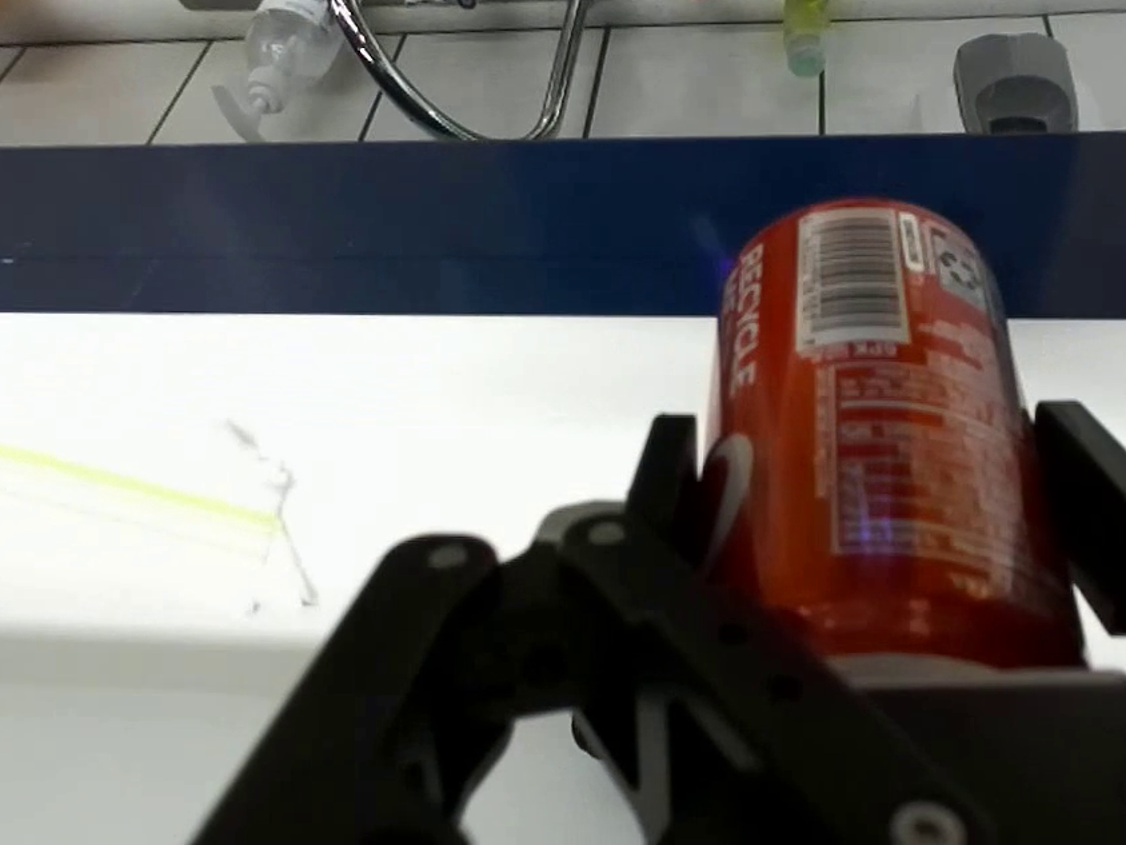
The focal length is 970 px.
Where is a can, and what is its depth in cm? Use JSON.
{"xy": [879, 522], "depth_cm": 12.6}
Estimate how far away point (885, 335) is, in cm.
14.9
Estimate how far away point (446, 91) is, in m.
0.906
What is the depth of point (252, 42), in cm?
82.0
